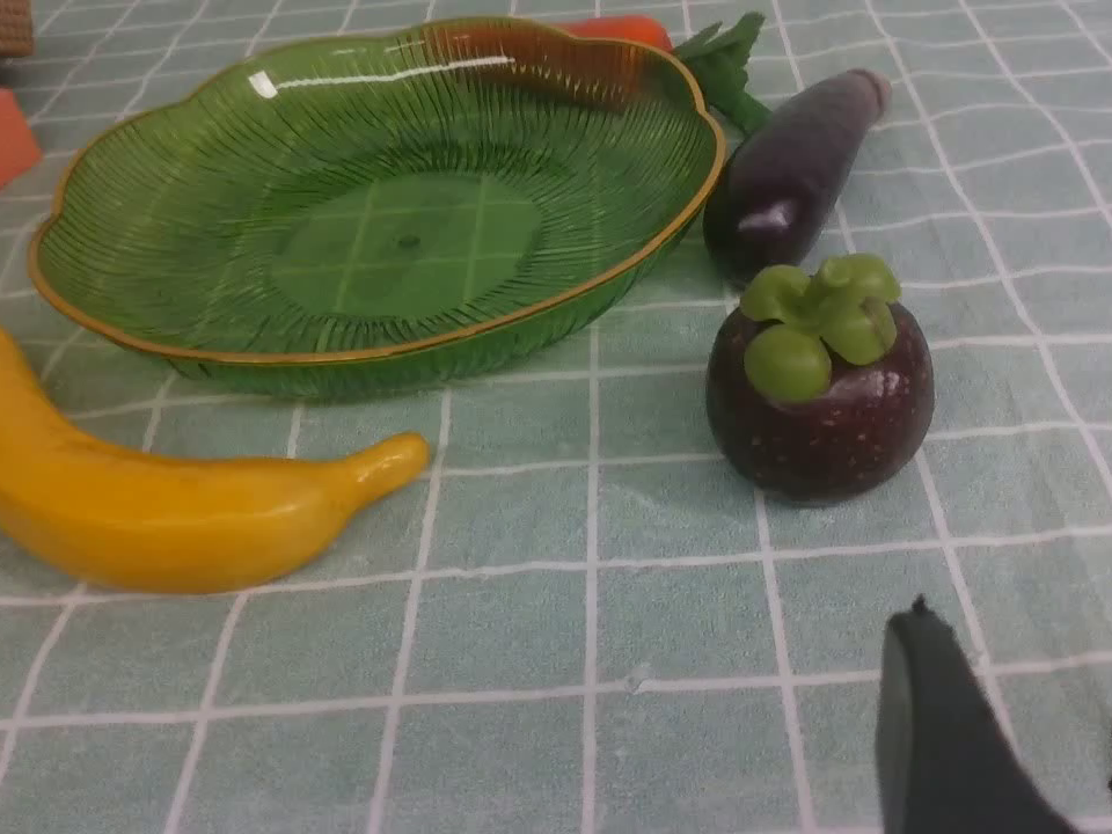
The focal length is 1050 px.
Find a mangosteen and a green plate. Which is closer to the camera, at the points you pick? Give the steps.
Mangosteen: pixel (821, 395), depth: about 26.5 cm
Green plate: pixel (350, 373), depth: about 32.0 cm
Depths: 26.5 < 32.0
Closer: mangosteen
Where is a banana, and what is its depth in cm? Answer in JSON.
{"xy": [144, 497], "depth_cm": 27.7}
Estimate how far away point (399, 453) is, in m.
0.306
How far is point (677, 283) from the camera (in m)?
0.384
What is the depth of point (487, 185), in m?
0.449
